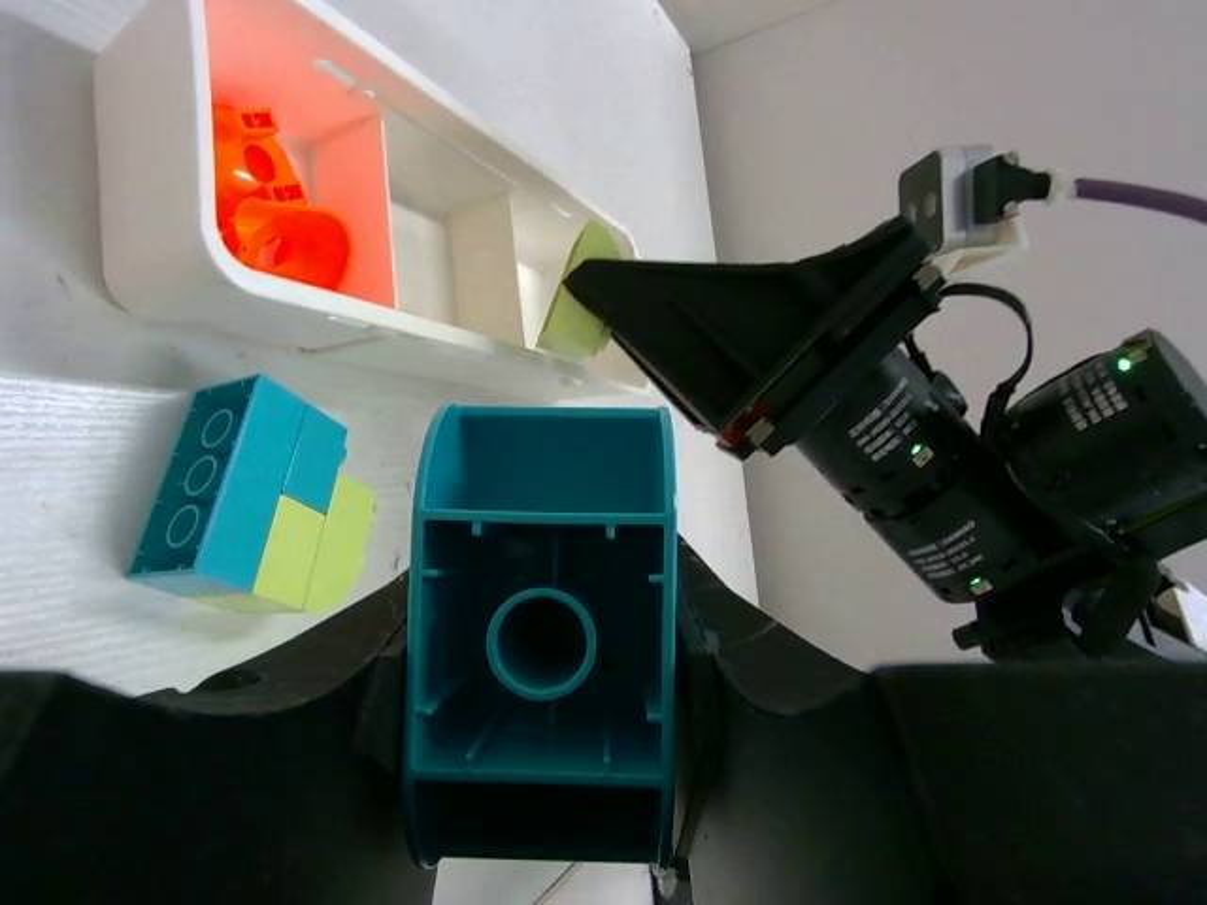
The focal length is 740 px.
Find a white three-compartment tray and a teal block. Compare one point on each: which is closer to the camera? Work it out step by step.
White three-compartment tray: at (462, 230), depth ≈ 35.7 cm
Teal block: at (315, 462), depth ≈ 23.8 cm
Compare the depths: 23.8 < 35.7
Closer to the camera: teal block
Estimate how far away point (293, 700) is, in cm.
6.3
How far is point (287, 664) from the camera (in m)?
0.079
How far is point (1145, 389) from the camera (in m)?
0.236
